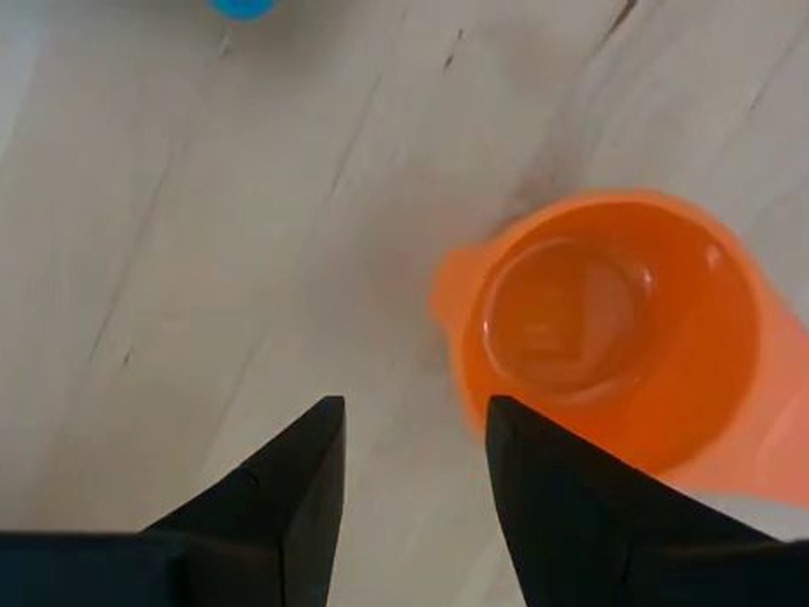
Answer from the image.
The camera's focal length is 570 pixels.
How far apart sideways are the gripper tips and the round orange-red plastic measuring cup seen at column 616, row 331, and in what direction, in metres? Roughly is fine. Answer: The lateral shift required before the jaws line up with the round orange-red plastic measuring cup seen at column 616, row 331 is 0.06 m right.
Forward distance along the gripper's axis, fingertips to the round orange-red plastic measuring cup seen at column 616, row 331, in metres? Roughly is fine. Answer: Only counting the approach direction, the round orange-red plastic measuring cup seen at column 616, row 331 is forward of the fingertip plane by 0.05 m.
